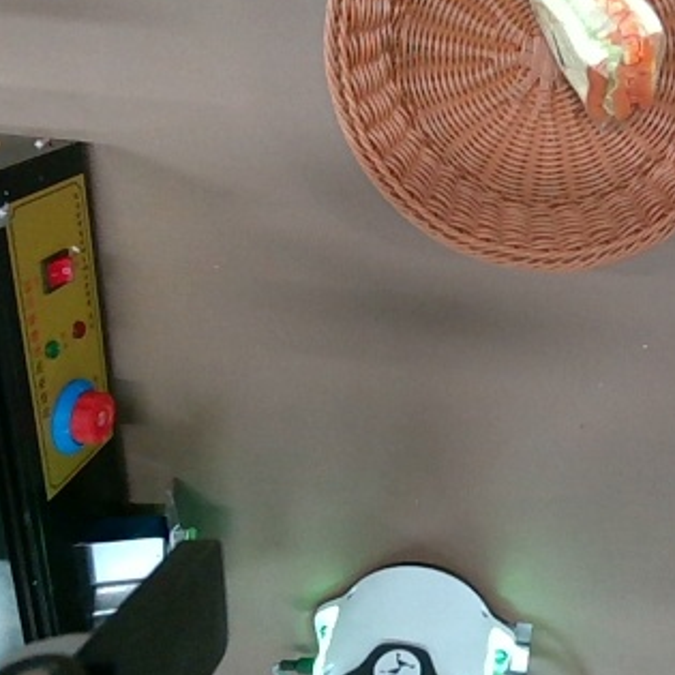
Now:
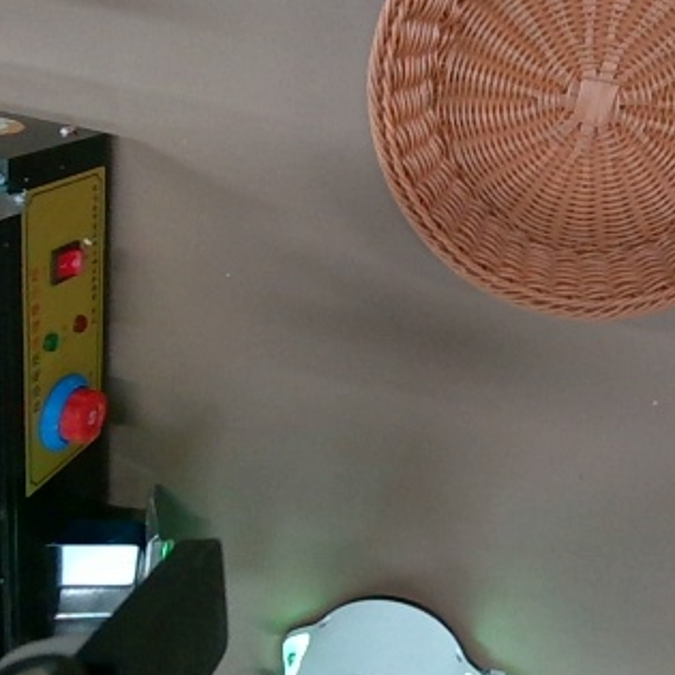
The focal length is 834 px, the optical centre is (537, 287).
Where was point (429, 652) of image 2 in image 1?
[455, 611]
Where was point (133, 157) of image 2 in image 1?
[110, 162]
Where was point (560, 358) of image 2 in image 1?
[547, 313]
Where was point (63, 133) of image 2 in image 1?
[38, 146]
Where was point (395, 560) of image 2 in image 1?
[412, 527]
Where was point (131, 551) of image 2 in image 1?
[157, 544]
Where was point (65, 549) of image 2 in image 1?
[93, 548]
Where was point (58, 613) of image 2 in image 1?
[95, 611]
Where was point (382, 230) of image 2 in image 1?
[359, 206]
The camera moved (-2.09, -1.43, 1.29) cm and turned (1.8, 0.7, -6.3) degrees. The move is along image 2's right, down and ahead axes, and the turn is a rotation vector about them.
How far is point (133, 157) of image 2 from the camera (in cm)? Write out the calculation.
Match in image 1: (110, 162)
Lens distortion: small
With the camera's turn undone = (110, 162) rotated by (-1.8, -0.7, 6.3) degrees = (114, 141)
Parallax in x = 114 − 133 = -19 px
Pixels from centre = 114 − 537 = -423 px
Depth = (focal length × move right − pixels from centre × move ahead) ÷ parallax = (834 × (-2.09) − (-423) × 1.29) ÷ (-19) = (-1743.06 − (-545.67)) ÷ (-19) = -1197.39 ÷ (-19) = 63.0 cm
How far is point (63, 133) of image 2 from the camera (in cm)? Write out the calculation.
Match in image 1: (38, 146)
Lens distortion: small
With the camera's turn undone = (38, 146) rotated by (-1.8, -0.7, 6.3) degrees = (44, 117)
Parallax in x = 44 − 63 = -19 px
Pixels from centre = 44 − 537 = -493 px
Depth = (focal length × move right − pixels from centre × move ahead) ÷ parallax = (834 × (-2.09) − (-493) × 1.29) ÷ (-19) = (-1743.06 − (-635.97)) ÷ (-19) = -1107.09 ÷ (-19) = 58.3 cm
